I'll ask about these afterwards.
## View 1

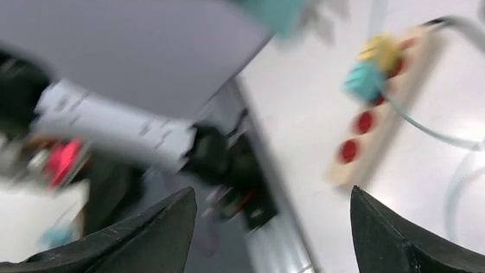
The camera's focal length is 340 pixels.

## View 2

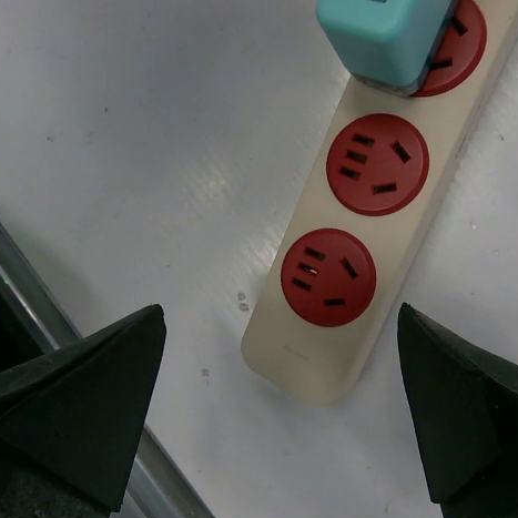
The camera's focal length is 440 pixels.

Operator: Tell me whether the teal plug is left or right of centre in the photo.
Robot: Right.
